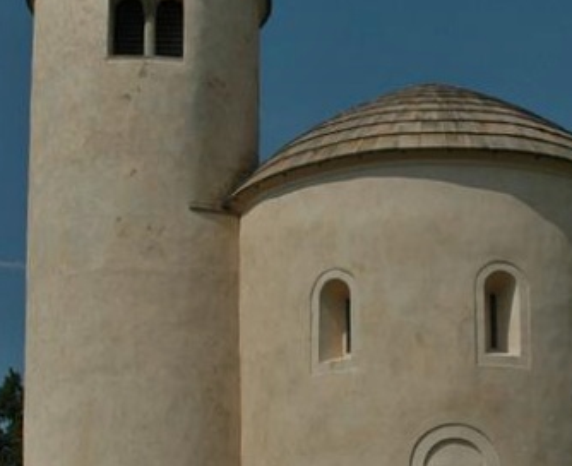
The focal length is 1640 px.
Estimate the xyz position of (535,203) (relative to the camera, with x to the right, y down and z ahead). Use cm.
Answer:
(386, -47, 2524)

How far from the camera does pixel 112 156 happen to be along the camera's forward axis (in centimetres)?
2724

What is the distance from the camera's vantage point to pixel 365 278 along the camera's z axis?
2497 centimetres

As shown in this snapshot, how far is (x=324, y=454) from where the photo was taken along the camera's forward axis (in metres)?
24.5

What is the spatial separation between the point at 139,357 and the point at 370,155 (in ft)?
16.2

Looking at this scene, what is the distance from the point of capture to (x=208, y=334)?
86.8 feet

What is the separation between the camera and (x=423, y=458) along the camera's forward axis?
24.1 meters

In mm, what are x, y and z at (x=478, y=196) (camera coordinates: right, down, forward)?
(2955, -568, 25019)

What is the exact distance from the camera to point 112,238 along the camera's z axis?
2684 cm

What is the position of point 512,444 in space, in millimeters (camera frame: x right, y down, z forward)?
(3361, 3137, 24063)

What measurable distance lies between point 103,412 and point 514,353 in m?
6.60

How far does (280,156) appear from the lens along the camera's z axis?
2679cm

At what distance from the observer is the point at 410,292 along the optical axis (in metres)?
24.7

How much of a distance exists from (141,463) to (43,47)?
7.59 m

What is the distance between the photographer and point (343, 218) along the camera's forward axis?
2537 cm

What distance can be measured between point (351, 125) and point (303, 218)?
1.73 meters

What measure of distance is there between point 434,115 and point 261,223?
3294 mm

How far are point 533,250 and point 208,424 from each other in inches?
230
